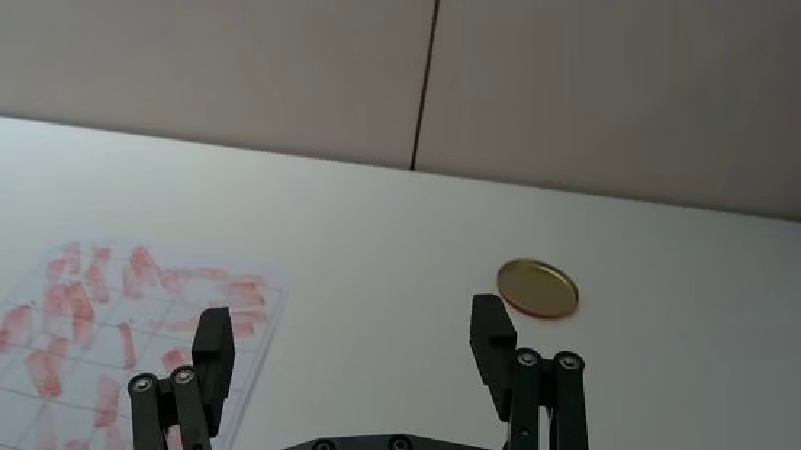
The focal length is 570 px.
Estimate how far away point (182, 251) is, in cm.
47.1
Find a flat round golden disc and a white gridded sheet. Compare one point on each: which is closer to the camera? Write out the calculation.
Flat round golden disc: at (537, 285), depth ~ 45.9 cm
White gridded sheet: at (93, 362), depth ~ 38.5 cm
Comparison: 38.5 < 45.9
Closer to the camera: white gridded sheet
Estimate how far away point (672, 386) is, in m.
0.397
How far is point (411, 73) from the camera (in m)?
0.538
